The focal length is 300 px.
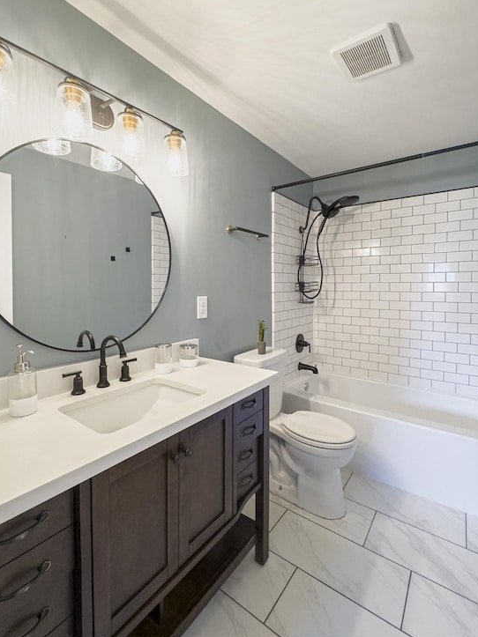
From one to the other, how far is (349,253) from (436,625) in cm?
252

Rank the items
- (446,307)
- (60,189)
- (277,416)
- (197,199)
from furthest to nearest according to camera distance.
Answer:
(446,307) → (277,416) → (197,199) → (60,189)

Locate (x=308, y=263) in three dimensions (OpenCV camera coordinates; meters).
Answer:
(0.64, -0.52, 2.91)

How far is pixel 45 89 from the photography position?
1.04m

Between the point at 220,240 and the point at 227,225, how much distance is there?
0.43 ft

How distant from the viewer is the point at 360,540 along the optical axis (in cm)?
171

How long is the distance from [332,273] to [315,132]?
1.33m

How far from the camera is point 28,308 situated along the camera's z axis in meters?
1.04

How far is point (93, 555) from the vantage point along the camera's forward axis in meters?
0.75

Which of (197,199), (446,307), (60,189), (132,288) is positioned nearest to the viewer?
(60,189)

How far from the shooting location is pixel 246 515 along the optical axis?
174 centimetres

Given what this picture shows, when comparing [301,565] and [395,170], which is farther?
[395,170]

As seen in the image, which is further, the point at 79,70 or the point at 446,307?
the point at 446,307

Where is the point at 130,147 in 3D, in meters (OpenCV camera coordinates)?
(-0.47, -0.74, 1.27)

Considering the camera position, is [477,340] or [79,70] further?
[477,340]

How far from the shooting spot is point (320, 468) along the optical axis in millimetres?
1847

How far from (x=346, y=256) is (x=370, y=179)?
717 millimetres

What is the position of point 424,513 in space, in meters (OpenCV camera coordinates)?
(1.12, 1.18, 1.95)

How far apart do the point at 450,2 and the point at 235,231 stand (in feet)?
4.35

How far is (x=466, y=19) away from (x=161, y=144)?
1.36m

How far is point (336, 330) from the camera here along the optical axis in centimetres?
310

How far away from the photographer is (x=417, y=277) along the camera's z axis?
269cm

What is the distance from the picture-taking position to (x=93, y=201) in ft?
4.03
